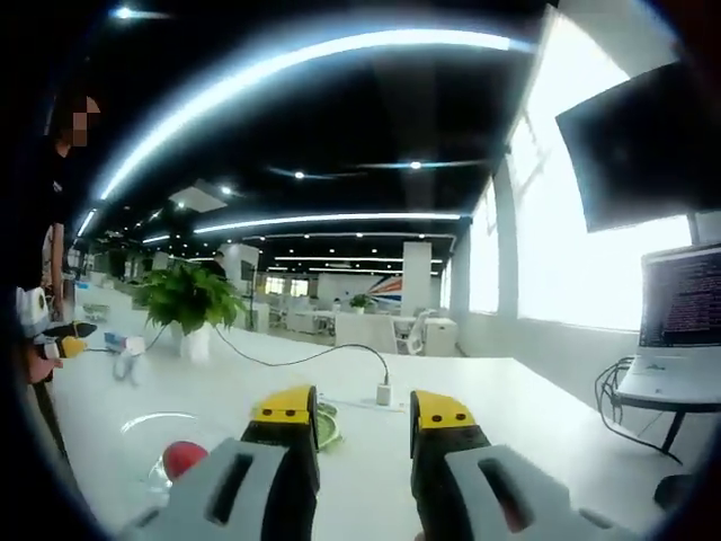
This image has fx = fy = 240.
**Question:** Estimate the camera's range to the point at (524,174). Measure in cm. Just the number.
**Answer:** 168.4

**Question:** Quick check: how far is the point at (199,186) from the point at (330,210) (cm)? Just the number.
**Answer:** 246.6

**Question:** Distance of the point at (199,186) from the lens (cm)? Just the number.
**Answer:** 285.2

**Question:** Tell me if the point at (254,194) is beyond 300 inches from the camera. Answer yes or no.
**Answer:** no

